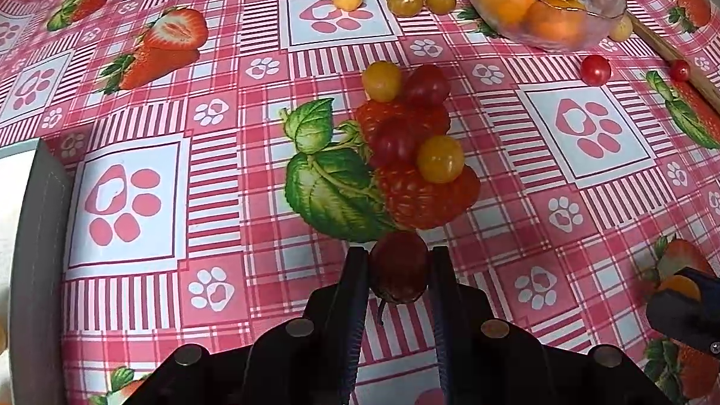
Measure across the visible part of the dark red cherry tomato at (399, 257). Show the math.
Actual size: about 2.5 cm
Edge pixels: (399, 230), (399, 304)
Apparent size = 304 - 230 = 74 px
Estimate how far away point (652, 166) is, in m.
0.182
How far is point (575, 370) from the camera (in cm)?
6.6
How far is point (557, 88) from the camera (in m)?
0.211
